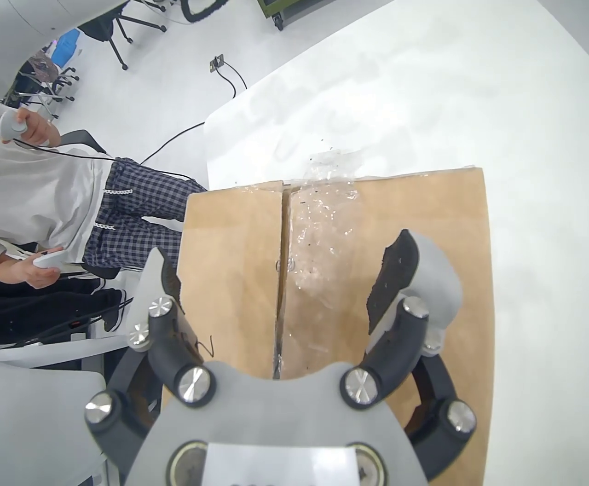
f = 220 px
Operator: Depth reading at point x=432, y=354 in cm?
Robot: 7.2
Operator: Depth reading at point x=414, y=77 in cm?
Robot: 30.4
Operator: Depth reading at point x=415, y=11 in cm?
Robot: 32.0
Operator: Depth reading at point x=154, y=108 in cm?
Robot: 166.5
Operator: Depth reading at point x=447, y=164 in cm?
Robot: 26.7
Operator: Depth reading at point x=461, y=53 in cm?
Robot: 27.8
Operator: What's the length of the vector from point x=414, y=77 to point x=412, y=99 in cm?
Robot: 3.7
